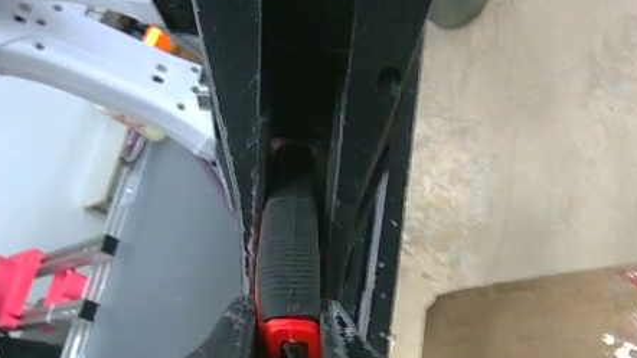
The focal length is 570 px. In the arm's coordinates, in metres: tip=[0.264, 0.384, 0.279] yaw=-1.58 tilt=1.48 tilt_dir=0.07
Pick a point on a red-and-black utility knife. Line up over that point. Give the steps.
Red-and-black utility knife: at (287, 287)
Spot straight below the gripper: (291, 308)
Offset right in the image ≈ 0.008 m
Offset up in the image ≈ -0.001 m
Image right, in the arm's axes = (cos(yaw), sin(yaw)) = (cos(-1.58), sin(-1.58)) = (-0.009, -1.000)
Image up, in the arm's axes = (-sin(yaw), cos(yaw)) = (1.000, -0.009)
Move = offset right · image right + offset up · image up = 0.008 · (-0.009, -1.000) + (-0.001) · (1.000, -0.009) = (-0.001, -0.008) m
New position = tip + move = (0.264, 0.384) + (-0.001, -0.008) = (0.263, 0.376) m
Length of the move = √((-0.001)² + (-0.008)²) = 0.008 m
Lined up to begin with (within 0.02 m)? 0.008 < 0.02, so yes
